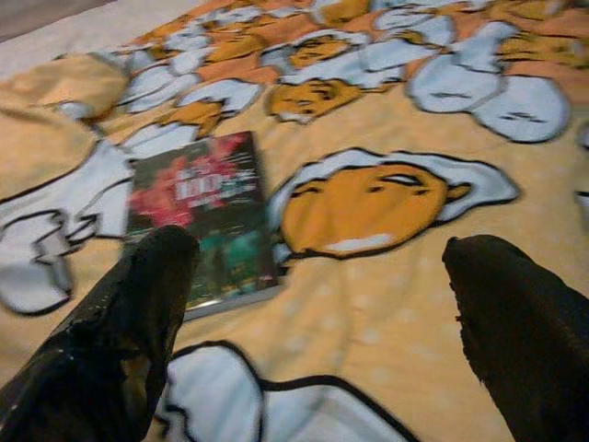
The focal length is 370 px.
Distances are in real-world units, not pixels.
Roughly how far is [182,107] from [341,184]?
30.8cm

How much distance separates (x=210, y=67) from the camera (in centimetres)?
64.6

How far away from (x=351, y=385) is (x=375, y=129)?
0.878 feet

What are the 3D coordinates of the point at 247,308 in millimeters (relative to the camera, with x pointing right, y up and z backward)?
(-33, -64, -271)

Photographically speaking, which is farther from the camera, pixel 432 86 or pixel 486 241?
pixel 432 86

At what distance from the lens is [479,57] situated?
1.589 ft

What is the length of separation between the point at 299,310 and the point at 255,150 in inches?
7.27

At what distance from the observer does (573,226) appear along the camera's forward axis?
28.3 centimetres

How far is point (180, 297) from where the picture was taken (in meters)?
0.091

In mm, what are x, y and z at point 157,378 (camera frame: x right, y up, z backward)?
(-27, -31, -75)

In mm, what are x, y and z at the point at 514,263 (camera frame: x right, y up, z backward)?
(47, -9, -79)

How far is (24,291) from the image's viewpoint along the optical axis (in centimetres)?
33.1

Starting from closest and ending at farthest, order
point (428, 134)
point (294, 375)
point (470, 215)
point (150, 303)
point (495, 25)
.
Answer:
1. point (150, 303)
2. point (294, 375)
3. point (470, 215)
4. point (428, 134)
5. point (495, 25)

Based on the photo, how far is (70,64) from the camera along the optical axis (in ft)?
1.934

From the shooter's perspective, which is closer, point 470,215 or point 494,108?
point 470,215

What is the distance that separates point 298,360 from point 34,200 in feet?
1.105

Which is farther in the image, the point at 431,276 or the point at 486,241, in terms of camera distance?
the point at 431,276

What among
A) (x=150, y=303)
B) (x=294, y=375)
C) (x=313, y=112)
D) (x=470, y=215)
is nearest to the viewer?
(x=150, y=303)

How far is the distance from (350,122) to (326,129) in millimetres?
28

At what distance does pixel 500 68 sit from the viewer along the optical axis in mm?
457

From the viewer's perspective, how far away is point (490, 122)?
1.225ft

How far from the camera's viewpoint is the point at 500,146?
1.125 feet

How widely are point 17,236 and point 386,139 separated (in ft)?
1.230
